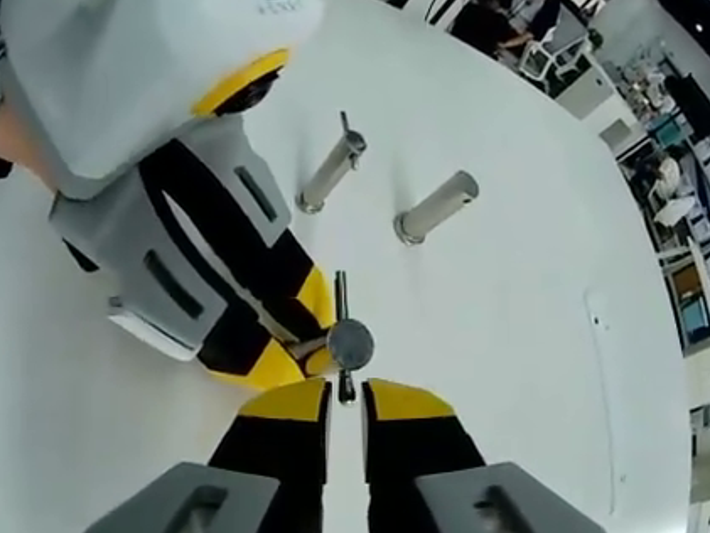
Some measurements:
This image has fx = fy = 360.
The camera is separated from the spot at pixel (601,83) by 2345 mm.
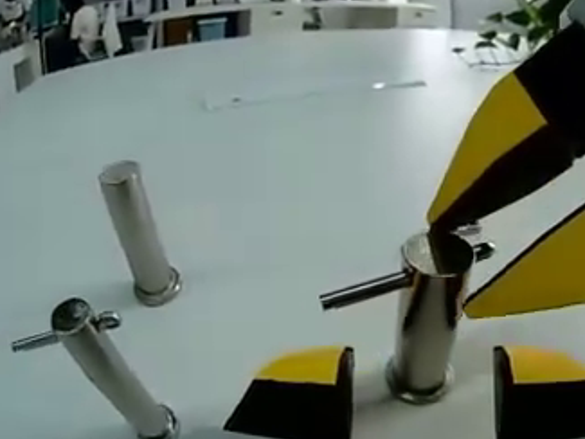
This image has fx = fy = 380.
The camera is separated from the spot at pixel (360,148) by 304 mm.
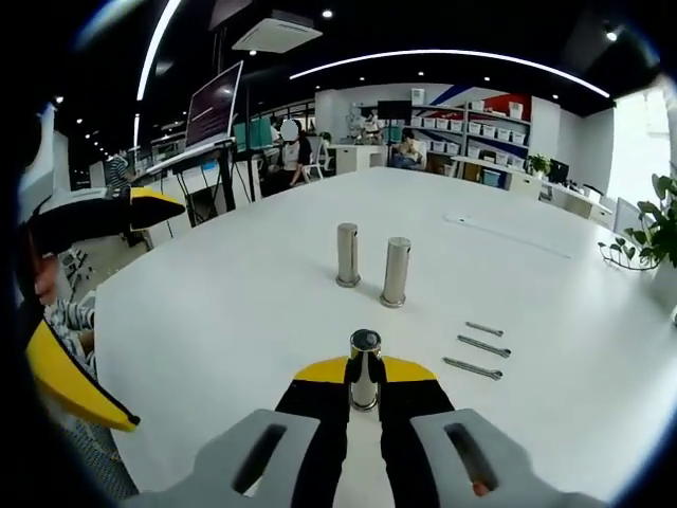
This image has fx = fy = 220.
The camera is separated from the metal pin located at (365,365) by 99 mm.
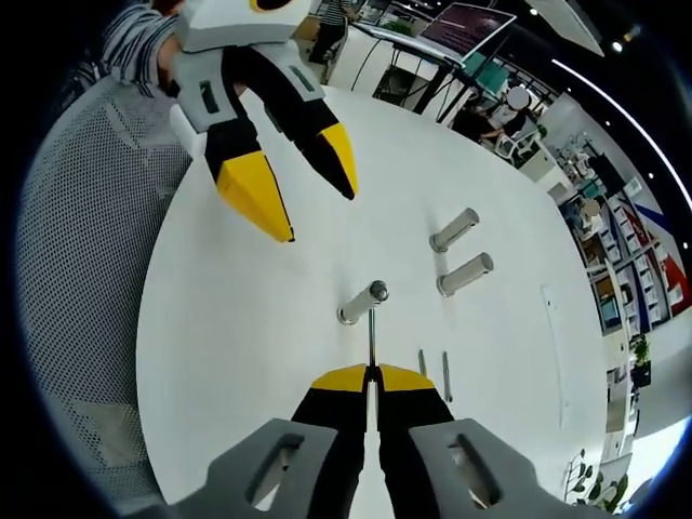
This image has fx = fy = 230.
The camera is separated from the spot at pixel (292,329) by 166 mm.
